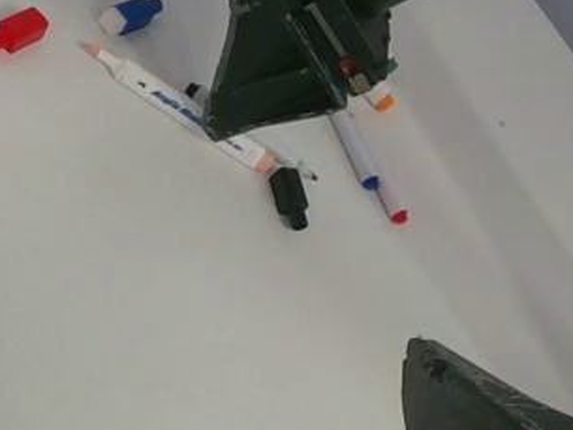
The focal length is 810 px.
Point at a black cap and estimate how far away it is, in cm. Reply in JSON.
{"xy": [290, 199], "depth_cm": 41.7}
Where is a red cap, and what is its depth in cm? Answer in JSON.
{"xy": [15, 29], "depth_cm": 38.2}
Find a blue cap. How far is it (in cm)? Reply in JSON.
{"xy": [134, 14], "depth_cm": 42.8}
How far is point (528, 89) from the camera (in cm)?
62.2
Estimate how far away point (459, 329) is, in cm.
44.6
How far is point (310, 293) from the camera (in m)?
0.405
